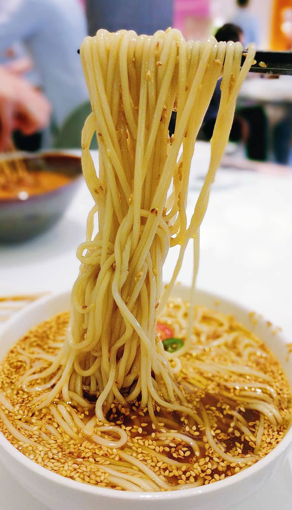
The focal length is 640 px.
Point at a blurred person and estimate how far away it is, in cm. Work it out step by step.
Location: (243, 116)
Endpoints: (220, 27), (251, 158)
Span in pixels = sqrt((251 - 220)^2 + (158 - 27)^2) = 135 px
Physical span ≈ 94.3 cm
Distance = focal length * physical span / span in pixels = 640 * 94.3 / 135 = 447.1 cm
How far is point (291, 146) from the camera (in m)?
5.386
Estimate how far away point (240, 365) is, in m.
2.147
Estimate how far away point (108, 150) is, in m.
1.906
